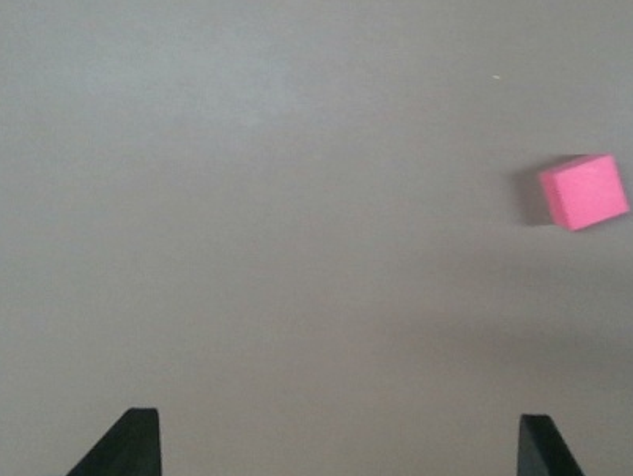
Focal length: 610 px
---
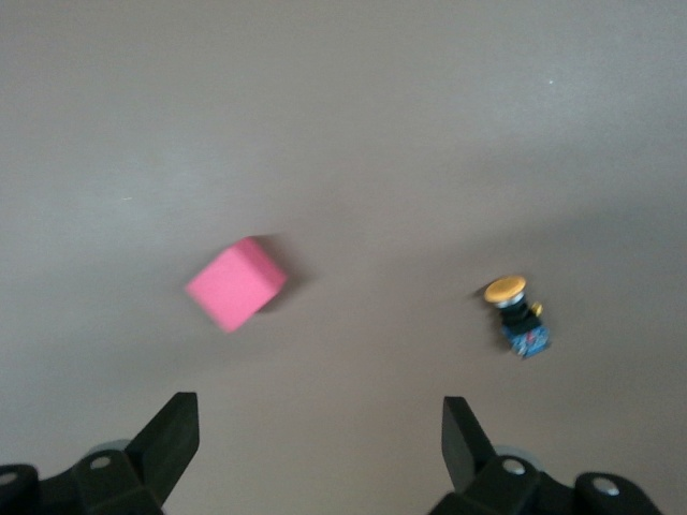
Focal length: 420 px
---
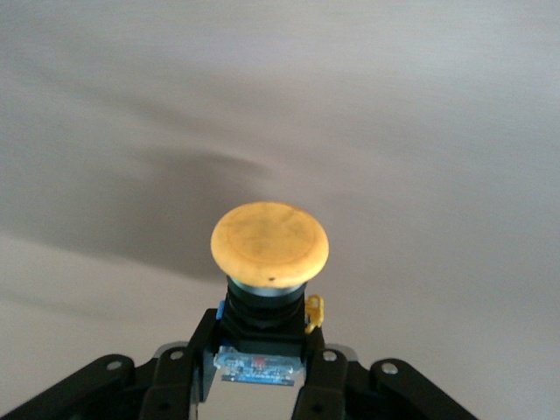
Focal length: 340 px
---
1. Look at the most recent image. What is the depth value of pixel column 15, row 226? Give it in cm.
18.3cm
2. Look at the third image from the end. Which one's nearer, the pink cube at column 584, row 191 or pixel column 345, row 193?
the pink cube at column 584, row 191
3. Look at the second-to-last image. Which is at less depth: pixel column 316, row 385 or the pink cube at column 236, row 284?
the pink cube at column 236, row 284
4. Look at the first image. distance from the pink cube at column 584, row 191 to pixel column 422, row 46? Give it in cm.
22.4cm
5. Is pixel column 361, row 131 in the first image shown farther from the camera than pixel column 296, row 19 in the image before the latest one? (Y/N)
Y
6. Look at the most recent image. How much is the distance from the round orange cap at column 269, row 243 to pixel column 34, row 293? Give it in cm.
18.4cm
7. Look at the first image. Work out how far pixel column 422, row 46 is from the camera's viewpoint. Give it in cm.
62.9cm
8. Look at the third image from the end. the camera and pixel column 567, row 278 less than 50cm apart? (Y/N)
N
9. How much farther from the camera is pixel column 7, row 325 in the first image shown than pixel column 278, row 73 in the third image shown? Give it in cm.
58.6cm
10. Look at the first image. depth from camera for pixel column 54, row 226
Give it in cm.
70.4cm
